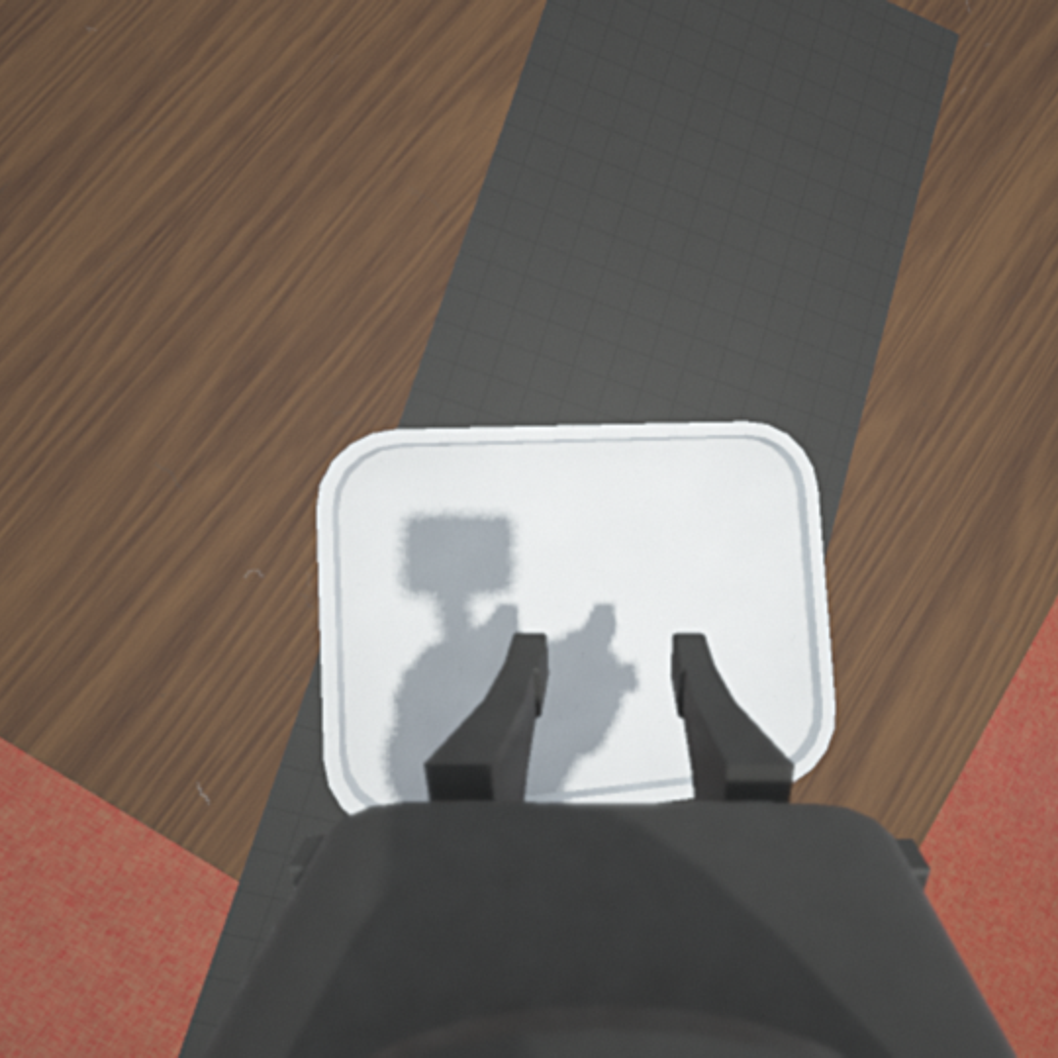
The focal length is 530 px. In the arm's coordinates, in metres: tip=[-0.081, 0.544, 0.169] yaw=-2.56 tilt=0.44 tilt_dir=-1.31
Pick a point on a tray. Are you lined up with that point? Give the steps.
Tray: at (573, 573)
Where the gripper would land: (579, 618)
Offset right in the image ≈ -0.003 m
Offset up in the image ≈ 0.020 m
Image right, in the arm's axes = (cos(yaw), sin(yaw)) = (cos(-2.56), sin(-2.56)) = (-0.836, -0.549)
Image up, in the arm's axes = (-sin(yaw), cos(yaw)) = (0.549, -0.836)
Move = offset right * image right + offset up * image up = -0.003 * (-0.836, -0.549) + 0.020 * (0.549, -0.836) = (0.013, -0.015) m
Target = tip + move = (-0.081, 0.544) + (0.013, -0.015) = (-0.068, 0.529) m
Distance to move = sqrt(0.013^2 + (-0.015)^2) = 0.01985 m
Lined up (within 0.02 m)? 0.01985 < 0.02, so yes
